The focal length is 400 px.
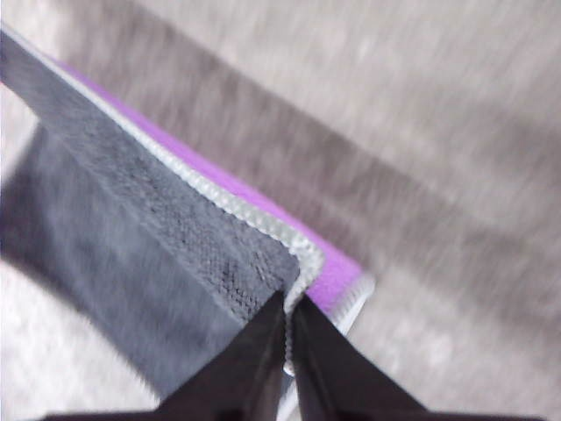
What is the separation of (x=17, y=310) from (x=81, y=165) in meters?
0.137

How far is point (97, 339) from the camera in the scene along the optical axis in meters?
0.249

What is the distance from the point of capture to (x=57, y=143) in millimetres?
258

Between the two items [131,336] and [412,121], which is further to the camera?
[131,336]

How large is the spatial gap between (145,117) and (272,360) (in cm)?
17.2

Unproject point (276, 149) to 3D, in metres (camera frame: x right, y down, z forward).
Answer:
(-0.005, -0.027, 0.177)

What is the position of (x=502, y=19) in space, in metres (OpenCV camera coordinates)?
(0.071, -0.063, 0.132)

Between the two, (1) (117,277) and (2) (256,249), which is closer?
(2) (256,249)

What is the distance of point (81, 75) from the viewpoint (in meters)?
0.246

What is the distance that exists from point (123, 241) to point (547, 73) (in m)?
0.215

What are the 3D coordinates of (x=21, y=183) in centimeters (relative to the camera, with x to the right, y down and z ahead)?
(-18.3, -1.8, 27.3)

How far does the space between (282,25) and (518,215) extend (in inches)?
4.76

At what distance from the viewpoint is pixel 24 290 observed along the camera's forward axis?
11.43 inches

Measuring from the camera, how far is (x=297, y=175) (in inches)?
6.79

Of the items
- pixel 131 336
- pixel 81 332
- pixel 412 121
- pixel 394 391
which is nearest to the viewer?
pixel 394 391

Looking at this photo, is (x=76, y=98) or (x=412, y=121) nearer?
(x=412, y=121)

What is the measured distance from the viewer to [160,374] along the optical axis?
0.718 feet

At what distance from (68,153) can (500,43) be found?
0.795ft

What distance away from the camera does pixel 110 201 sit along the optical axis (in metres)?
0.235

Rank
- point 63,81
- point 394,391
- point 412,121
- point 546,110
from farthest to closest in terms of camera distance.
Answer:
point 63,81 → point 412,121 → point 546,110 → point 394,391

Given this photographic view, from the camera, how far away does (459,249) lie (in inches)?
5.55

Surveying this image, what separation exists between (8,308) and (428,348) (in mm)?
310

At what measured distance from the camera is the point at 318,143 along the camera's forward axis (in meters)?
0.167
